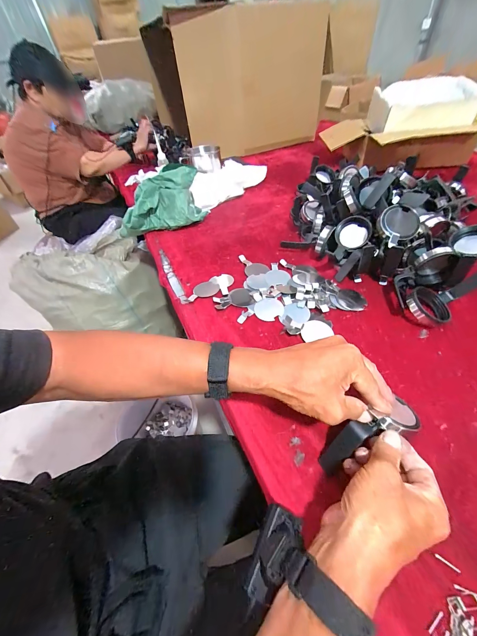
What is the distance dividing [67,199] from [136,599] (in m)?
1.54

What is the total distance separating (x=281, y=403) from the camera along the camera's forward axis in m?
0.37

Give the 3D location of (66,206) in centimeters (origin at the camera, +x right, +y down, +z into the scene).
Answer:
(-88.6, -57.2, 131.2)

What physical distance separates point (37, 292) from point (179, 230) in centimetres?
59.2

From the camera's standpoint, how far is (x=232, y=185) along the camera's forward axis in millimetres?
897

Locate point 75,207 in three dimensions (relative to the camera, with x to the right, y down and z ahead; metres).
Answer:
(-0.843, -0.570, 1.319)

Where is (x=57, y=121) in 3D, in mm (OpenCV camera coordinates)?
(-886, -964, 1248)

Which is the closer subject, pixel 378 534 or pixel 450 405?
pixel 378 534

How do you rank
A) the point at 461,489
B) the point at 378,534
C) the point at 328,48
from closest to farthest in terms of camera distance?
the point at 378,534, the point at 461,489, the point at 328,48

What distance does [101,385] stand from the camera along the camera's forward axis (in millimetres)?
285

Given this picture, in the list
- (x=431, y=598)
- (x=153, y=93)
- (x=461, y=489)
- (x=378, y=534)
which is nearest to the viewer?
(x=378, y=534)

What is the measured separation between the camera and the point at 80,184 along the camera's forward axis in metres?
1.23

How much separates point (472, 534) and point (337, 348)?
0.747 feet

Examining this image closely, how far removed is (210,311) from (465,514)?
0.44m

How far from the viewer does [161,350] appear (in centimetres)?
29.5

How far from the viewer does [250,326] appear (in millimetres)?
479

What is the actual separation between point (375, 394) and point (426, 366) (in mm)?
183

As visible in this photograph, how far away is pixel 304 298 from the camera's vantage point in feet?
1.61

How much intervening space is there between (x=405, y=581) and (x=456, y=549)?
0.202 feet

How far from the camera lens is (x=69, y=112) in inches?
49.17

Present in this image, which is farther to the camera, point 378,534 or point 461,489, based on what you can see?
point 461,489

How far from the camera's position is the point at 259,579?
8.87 inches

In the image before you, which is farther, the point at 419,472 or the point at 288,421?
the point at 288,421
